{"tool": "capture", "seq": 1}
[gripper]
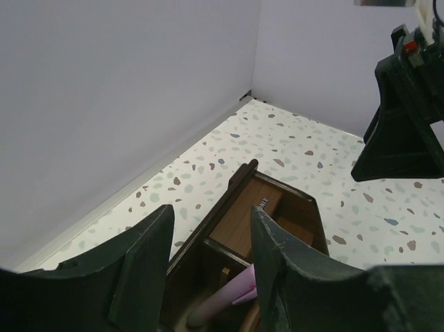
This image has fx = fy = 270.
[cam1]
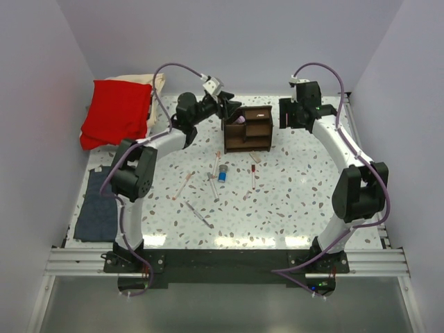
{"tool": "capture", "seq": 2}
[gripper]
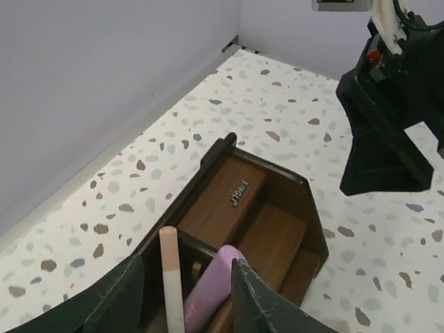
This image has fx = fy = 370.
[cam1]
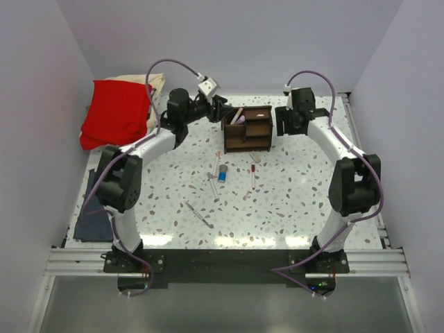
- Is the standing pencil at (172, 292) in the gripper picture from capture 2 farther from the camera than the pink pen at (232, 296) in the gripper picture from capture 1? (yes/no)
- yes
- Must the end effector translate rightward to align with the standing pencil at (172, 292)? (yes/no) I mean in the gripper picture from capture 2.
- no
